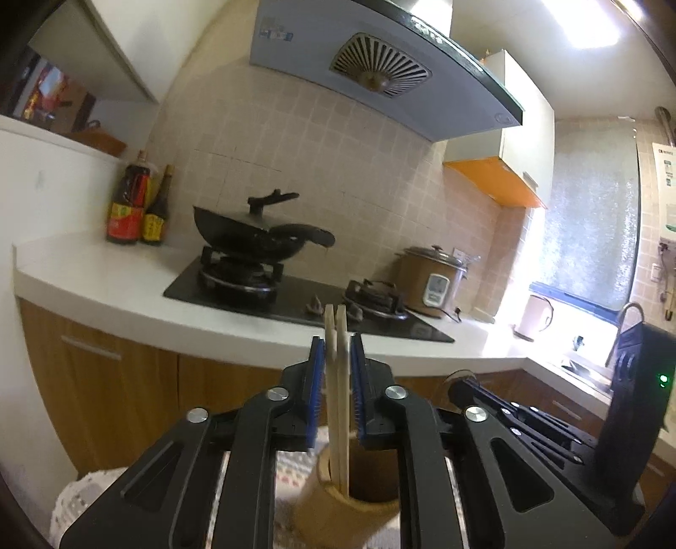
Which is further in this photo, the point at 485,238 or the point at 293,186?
the point at 485,238

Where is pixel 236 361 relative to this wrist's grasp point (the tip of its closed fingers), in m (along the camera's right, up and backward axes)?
(-0.160, -0.095, -0.248)

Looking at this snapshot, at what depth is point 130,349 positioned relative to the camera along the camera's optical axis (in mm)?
316

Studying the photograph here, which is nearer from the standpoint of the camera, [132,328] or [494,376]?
[132,328]

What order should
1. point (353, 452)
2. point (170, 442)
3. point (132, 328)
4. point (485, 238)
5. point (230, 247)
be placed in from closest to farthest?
point (170, 442) → point (353, 452) → point (132, 328) → point (230, 247) → point (485, 238)

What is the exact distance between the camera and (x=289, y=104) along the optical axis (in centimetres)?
82.0

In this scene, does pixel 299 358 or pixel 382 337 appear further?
pixel 382 337

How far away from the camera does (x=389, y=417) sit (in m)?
0.071

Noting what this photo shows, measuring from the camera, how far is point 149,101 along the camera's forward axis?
0.587 meters

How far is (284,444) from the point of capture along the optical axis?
6.3cm

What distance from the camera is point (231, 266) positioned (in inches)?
24.57

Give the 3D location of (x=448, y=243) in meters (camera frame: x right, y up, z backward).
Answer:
(0.563, 0.184, -1.237)

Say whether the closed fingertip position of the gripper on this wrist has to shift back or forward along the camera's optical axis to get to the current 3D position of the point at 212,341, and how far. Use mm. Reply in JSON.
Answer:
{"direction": "forward", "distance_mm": 227}

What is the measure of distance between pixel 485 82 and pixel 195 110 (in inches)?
38.86

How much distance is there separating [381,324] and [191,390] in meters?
0.470

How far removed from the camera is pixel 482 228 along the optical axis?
1.308 metres

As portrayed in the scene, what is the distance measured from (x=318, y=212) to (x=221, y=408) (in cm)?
76.8

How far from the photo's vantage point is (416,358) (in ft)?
1.684

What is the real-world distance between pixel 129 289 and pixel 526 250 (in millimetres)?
1711

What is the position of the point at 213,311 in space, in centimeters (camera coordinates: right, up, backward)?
(-21.8, -5.6, -41.8)

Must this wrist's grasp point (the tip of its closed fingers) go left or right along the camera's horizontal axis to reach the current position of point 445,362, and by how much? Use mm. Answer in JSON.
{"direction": "right", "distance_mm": 254}

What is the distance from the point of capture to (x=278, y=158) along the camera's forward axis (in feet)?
2.843

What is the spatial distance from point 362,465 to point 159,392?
374 mm

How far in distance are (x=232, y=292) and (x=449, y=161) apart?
3.647 feet

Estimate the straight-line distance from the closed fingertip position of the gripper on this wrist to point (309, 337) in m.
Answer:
0.338

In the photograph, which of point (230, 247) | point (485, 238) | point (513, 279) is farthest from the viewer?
point (485, 238)

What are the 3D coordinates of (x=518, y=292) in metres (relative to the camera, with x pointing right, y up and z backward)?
(1.066, -0.072, -1.270)
